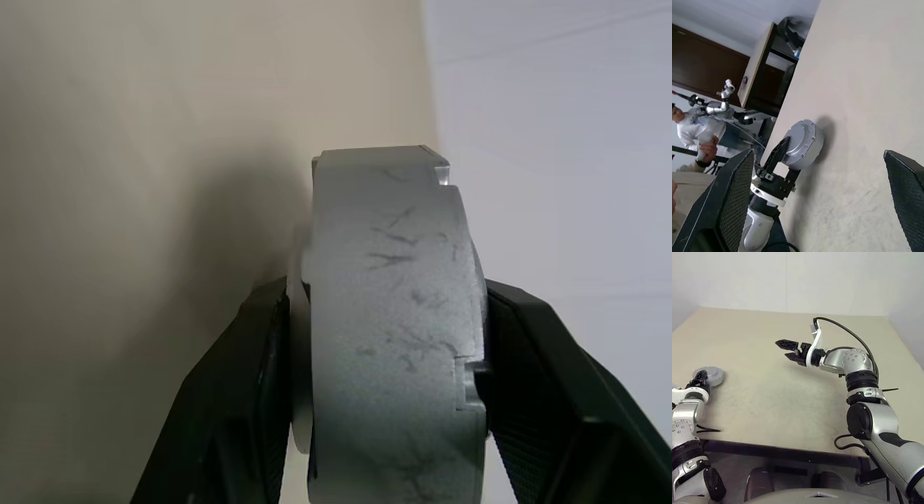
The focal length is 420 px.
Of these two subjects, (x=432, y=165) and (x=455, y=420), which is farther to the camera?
(x=432, y=165)

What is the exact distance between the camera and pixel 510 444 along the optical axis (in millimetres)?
71

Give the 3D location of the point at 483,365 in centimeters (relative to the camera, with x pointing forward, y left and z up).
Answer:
(6.8, -2.4, -1.8)

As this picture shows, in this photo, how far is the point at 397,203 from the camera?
0.08 meters

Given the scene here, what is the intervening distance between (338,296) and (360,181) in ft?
0.08

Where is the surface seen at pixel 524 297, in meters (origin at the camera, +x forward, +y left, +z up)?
(0.077, -0.035, -0.008)

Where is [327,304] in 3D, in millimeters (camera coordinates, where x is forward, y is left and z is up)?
(68, 1, -8)

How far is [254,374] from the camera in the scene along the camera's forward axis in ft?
0.20

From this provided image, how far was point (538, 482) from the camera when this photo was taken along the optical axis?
0.06 metres

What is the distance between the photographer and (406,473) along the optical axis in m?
0.07

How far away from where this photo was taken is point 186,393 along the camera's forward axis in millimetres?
61

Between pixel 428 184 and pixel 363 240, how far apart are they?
1.9 centimetres

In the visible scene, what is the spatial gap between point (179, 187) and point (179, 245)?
0.01 meters

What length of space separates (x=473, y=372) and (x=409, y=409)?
1.2 centimetres

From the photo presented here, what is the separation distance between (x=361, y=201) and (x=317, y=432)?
4.1cm

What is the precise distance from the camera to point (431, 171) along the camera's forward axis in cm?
8.4

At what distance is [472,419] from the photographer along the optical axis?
0.211 ft

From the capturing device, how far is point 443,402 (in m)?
0.06

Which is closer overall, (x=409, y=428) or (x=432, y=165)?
(x=409, y=428)
